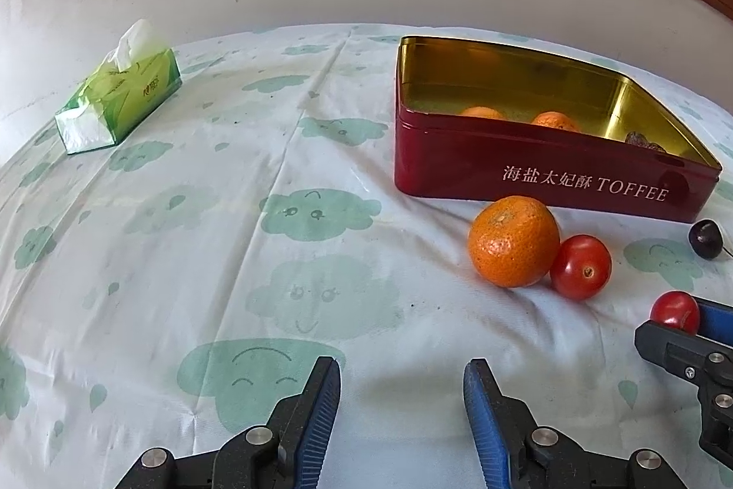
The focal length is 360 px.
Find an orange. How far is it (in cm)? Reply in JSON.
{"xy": [514, 239], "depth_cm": 14.2}
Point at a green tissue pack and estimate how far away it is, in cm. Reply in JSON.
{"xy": [134, 79], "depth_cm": 25.4}
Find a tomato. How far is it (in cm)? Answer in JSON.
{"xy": [579, 274], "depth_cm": 14.5}
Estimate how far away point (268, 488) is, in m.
0.06
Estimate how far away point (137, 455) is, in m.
0.10
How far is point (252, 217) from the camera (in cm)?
18.9
